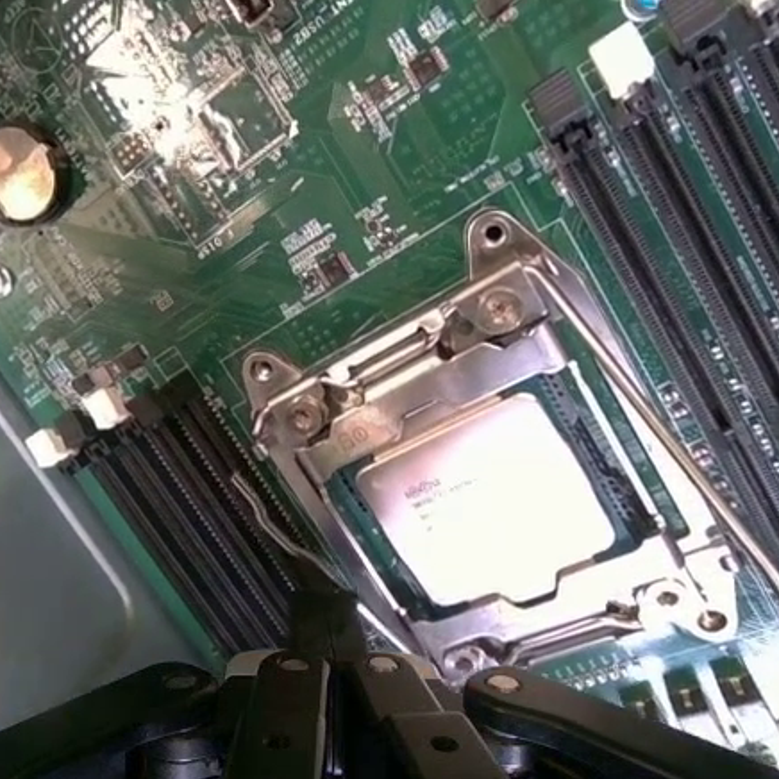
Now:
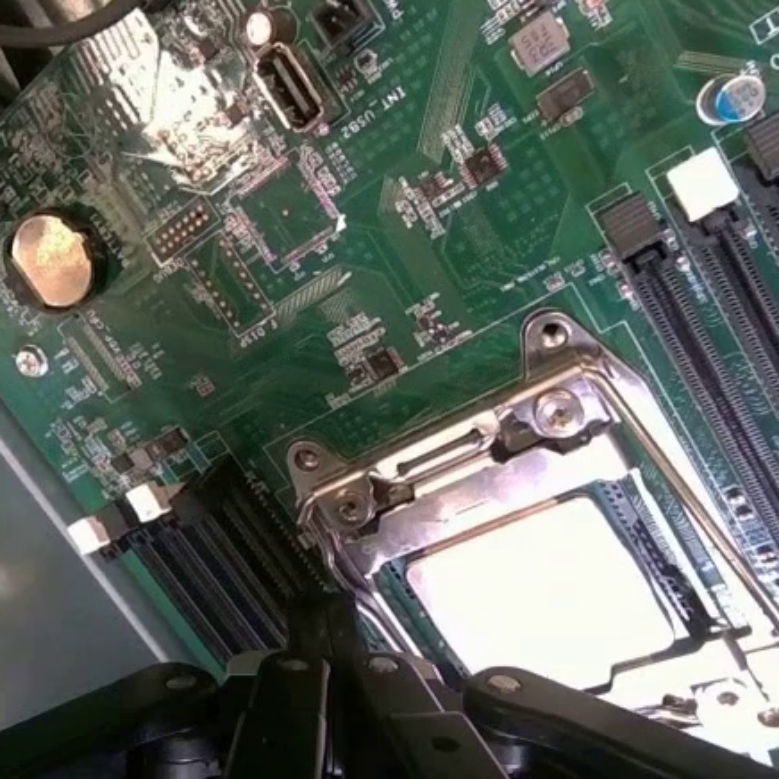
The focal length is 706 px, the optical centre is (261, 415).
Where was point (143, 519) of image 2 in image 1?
[101, 426]
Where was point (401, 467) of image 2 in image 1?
[351, 370]
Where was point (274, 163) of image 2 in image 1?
[231, 72]
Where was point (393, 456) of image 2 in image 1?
[345, 360]
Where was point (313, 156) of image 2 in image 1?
[267, 63]
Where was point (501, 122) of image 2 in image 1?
[442, 24]
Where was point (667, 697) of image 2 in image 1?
[611, 604]
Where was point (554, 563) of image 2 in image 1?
[499, 463]
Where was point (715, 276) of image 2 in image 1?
[641, 164]
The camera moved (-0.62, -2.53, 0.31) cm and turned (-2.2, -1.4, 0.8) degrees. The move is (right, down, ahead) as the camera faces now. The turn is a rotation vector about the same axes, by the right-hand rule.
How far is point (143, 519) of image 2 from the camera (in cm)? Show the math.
Match in image 1: (101, 426)
Lens distortion: small
Corrected for the turn = (101, 426) rotated by (2.2, 1.4, -0.8) degrees = (119, 401)
Parallax in y = 401 − 519 = -118 px
Pixels from centre = 401 − 415 = -14 px
Depth = (focal length × move down − pixels from centre × move ahead) ÷ parallax = (706 × (-2.53) − (-14) × 0.31) ÷ (-118) = (-1786.18 − (-4.34)) ÷ (-118) = -1781.84 ÷ (-118) = 15.1 cm
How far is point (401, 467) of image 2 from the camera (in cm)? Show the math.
Match in image 1: (351, 370)
Lens distortion: small
Corrected for the turn = (351, 370) rotated by (2.2, 1.4, -0.8) degrees = (368, 341)
Parallax in y = 341 − 467 = -126 px
Pixels from centre = 341 − 415 = -74 px
Depth = (focal length × move down − pixels from centre × move ahead) ÷ parallax = (706 × (-2.53) − (-74) × 0.31) ÷ (-126) = (-1786.18 − (-22.94)) ÷ (-126) = -1763.24 ÷ (-126) = 14.0 cm
